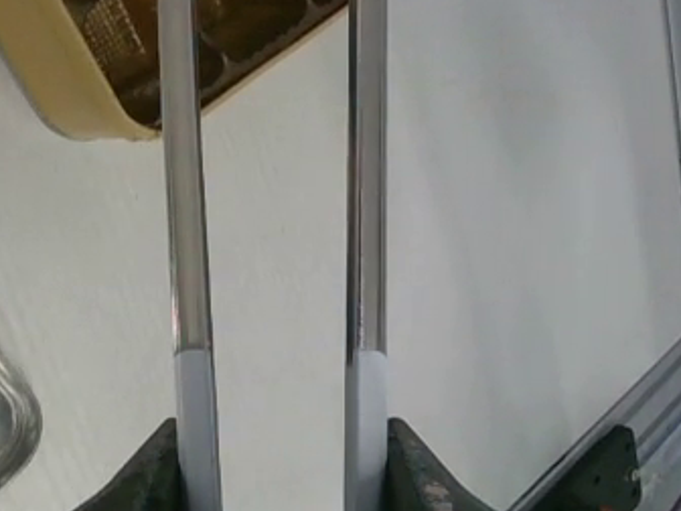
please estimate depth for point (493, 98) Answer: The camera is 0.485 m from point (493, 98).
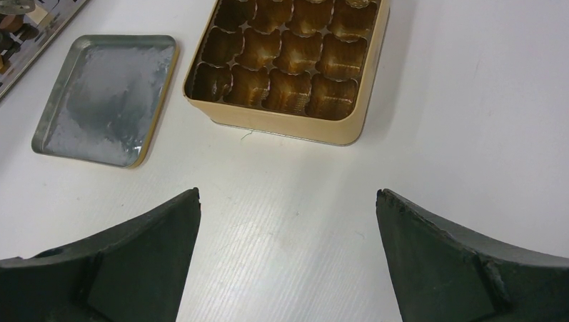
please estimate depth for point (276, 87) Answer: The camera is 0.316 m from point (276, 87).
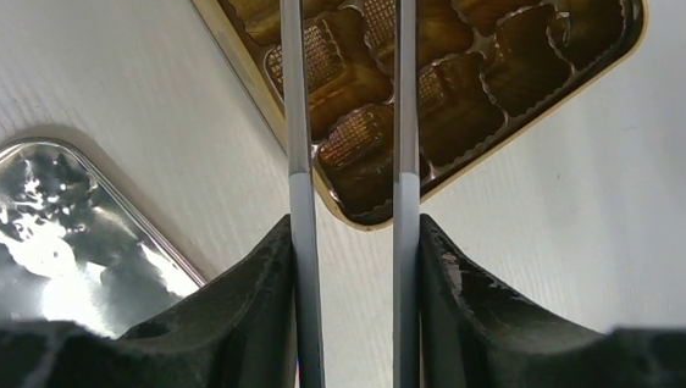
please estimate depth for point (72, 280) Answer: The camera is 0.246 m from point (72, 280).
